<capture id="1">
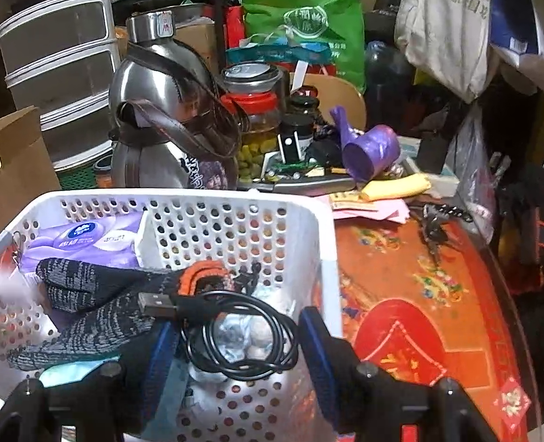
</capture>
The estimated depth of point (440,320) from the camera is 10.6 in.
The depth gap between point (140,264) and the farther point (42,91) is 4.9 in.
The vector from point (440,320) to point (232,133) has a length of 11.6 in.
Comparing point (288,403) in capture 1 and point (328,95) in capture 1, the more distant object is point (328,95) in capture 1.
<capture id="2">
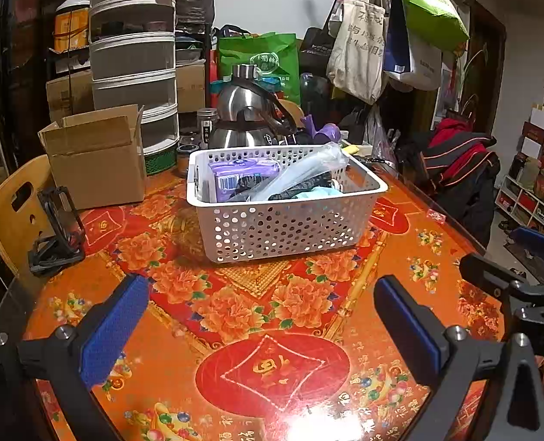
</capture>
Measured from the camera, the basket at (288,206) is 13.7 in away.
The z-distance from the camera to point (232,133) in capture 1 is 10.4 in.
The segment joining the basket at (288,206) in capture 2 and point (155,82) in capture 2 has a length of 18.5 in.
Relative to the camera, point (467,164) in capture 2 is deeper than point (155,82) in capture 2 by 7.5 in.
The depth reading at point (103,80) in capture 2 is 18.4 in.
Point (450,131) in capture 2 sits 31.7 in from the camera.
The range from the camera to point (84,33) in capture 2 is 28.1 in.
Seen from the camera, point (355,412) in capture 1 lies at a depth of 2.5 in.
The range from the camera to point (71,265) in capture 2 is 14.2 in.
